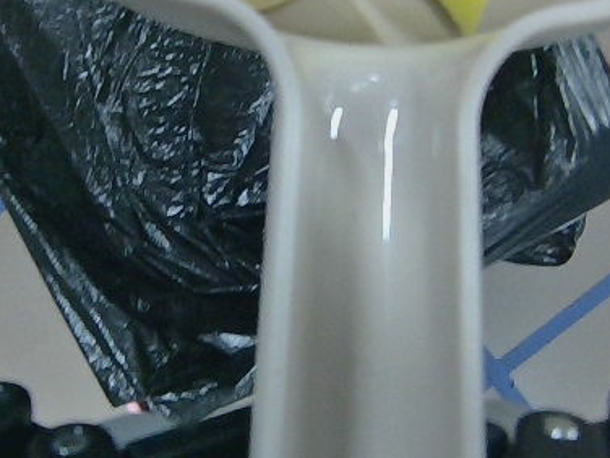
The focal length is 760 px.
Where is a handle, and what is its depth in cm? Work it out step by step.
Location: (367, 450)
Edge pixels: (261, 310), (479, 319)
Span in the image = √((479 − 261)² + (319 − 310)²) = 218 px
Actual span ≈ 3.3 cm
Depth = focal length × actual span / span in the image = 760 × 3.3 / 218 = 11.5 cm
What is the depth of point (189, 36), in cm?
22.4
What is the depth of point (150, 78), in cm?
22.3
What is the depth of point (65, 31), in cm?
22.4
